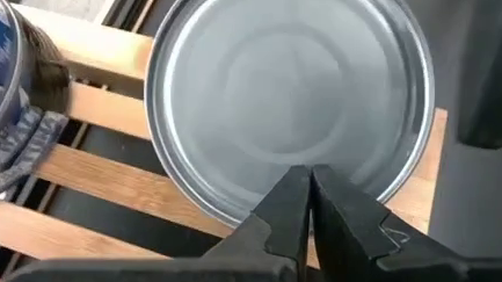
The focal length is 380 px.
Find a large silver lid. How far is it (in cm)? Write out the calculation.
Location: (289, 78)
Endpoints: (147, 103), (429, 57)
Size in the image = √((429 − 147)² + (103 − 57)²) = 286 px
Real size ≈ 8.8 cm
Depth = focal length × real size / size in the image = 380 × 8.8 / 286 = 11.7 cm
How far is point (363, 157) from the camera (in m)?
0.114
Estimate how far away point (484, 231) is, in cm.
28.5
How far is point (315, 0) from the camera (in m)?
0.112
